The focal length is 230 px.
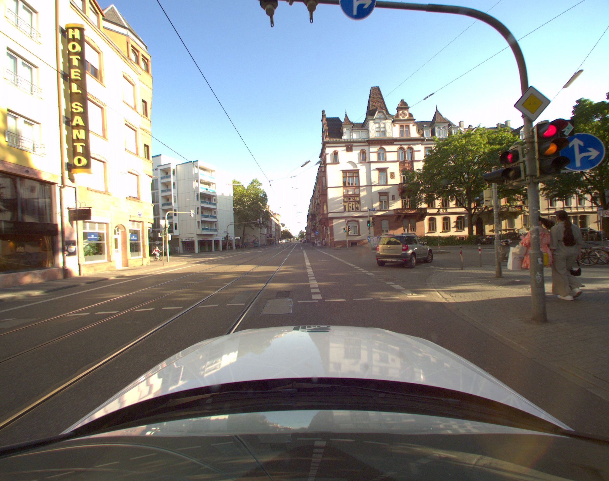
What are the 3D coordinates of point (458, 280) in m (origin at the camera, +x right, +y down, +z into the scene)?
(4.80, 1.30, 7.30)

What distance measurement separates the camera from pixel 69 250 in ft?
40.3

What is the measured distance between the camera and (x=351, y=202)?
37.1 meters

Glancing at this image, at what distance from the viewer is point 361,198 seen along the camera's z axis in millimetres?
36821

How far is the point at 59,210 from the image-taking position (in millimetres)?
11870

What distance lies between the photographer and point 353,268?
11.1 m

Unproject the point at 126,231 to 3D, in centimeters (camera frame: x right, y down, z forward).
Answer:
(-1324, -52, 1657)

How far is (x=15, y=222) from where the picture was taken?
10191mm

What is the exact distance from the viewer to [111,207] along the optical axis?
50.0 feet

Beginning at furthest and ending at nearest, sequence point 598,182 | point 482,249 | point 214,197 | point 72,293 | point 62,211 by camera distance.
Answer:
point 214,197 → point 598,182 → point 62,211 → point 482,249 → point 72,293

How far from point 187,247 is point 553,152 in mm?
54396

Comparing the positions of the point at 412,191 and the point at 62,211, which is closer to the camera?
the point at 62,211

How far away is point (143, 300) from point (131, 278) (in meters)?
6.88

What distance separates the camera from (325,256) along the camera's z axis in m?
19.6

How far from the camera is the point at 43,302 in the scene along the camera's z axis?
23.7ft

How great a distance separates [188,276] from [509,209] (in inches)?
1828

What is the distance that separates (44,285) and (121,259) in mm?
6535

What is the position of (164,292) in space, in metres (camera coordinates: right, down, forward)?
(-4.78, 1.73, 7.52)

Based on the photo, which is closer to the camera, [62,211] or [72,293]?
[72,293]

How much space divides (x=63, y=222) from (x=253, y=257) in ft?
42.5

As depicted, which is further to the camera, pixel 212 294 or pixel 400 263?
pixel 400 263

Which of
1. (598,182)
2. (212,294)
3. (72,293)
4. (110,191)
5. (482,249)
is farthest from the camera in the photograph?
(598,182)

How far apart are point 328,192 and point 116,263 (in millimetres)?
28135
